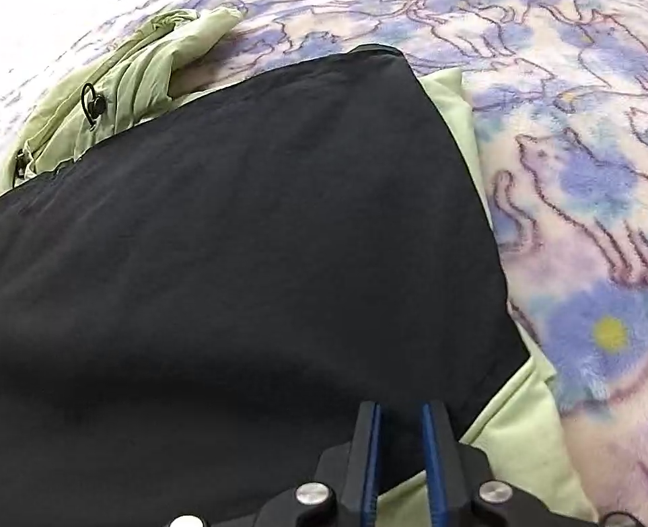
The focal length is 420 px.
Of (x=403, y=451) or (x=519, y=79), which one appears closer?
(x=403, y=451)

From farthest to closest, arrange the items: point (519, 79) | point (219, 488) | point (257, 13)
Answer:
point (257, 13) → point (519, 79) → point (219, 488)

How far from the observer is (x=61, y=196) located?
0.245 m

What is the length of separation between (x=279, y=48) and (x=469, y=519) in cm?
35.6

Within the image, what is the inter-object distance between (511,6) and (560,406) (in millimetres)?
335

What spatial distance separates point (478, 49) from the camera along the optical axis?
0.254 m

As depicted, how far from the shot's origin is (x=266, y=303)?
14.9 centimetres

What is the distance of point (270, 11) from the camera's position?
1.282ft

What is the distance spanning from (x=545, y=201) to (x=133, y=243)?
19.4cm

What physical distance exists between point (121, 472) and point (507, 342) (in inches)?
5.81

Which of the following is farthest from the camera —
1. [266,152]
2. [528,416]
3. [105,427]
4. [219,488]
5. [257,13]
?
[257,13]

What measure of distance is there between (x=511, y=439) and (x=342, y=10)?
38.8 cm

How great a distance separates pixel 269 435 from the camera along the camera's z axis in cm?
12.5

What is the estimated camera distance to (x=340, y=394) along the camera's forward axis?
12.4 cm

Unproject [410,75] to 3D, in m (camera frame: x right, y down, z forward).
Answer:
(0.042, -0.103, 0.204)

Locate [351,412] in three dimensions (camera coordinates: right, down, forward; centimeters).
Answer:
(0.8, 4.6, 12.1)

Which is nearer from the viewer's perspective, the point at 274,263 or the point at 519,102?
the point at 274,263

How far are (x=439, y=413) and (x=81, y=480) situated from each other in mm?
146

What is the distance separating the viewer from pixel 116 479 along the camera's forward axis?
0.129 metres

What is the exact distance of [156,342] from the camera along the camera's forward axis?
0.150 m

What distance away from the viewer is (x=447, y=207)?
147mm

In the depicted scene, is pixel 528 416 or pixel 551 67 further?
pixel 551 67

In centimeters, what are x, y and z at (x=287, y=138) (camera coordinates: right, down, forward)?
(-2.0, -6.3, 20.2)
